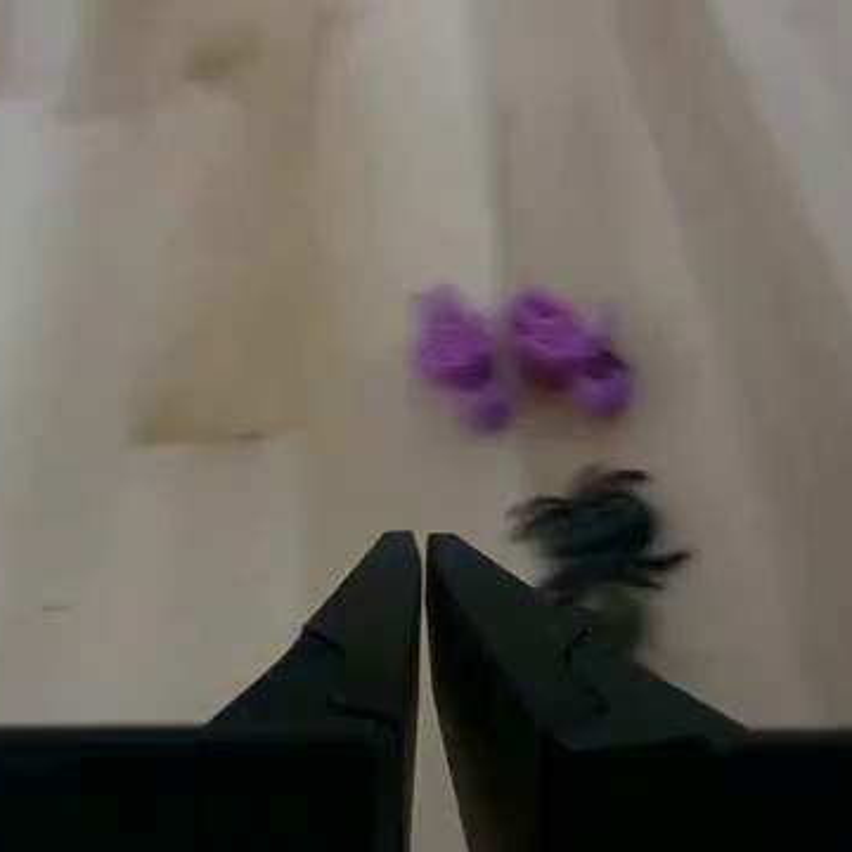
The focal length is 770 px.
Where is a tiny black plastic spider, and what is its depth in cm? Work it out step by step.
Location: (590, 528)
Edge pixels: (552, 567), (653, 511)
Span in the image = √((653 - 552)² + (567 - 511)²) = 115 px
True span ≈ 2.3 cm
Depth = focal length × true span / span in the image = 770 × 2.3 / 115 = 15.4 cm
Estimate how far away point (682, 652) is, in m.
0.136
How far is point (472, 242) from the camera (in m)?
0.192
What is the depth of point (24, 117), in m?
0.252
